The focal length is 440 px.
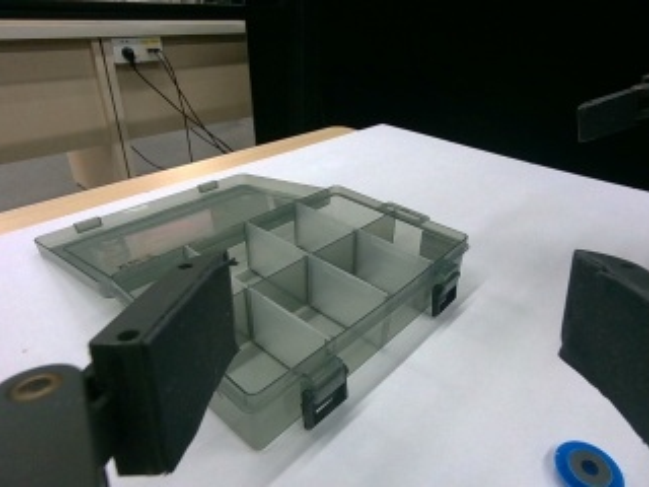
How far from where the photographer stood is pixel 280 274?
0.266 meters

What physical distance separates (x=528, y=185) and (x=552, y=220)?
0.303 ft

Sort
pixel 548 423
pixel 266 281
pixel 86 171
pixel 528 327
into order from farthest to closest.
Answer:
1. pixel 86 171
2. pixel 528 327
3. pixel 266 281
4. pixel 548 423

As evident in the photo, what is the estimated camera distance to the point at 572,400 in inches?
8.96

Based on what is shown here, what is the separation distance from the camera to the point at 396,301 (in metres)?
0.245

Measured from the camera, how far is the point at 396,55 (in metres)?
1.095

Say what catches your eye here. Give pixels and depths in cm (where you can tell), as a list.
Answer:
- box (339, 274): 26.4 cm
- blue ring (589, 467)

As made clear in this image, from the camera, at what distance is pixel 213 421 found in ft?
0.717

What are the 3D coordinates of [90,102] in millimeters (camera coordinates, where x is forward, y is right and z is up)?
(1154, -589, 357)

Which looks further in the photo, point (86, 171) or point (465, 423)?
point (86, 171)

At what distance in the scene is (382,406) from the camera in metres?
0.225

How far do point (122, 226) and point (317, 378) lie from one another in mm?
256

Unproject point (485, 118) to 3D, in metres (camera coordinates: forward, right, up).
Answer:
(0.973, 0.369, 0.285)

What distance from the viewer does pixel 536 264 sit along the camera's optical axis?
0.348m

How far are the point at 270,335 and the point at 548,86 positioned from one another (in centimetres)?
86.0

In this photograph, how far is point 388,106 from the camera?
1.161 m

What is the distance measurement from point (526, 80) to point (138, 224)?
0.827 meters

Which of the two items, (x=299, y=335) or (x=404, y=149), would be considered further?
(x=404, y=149)
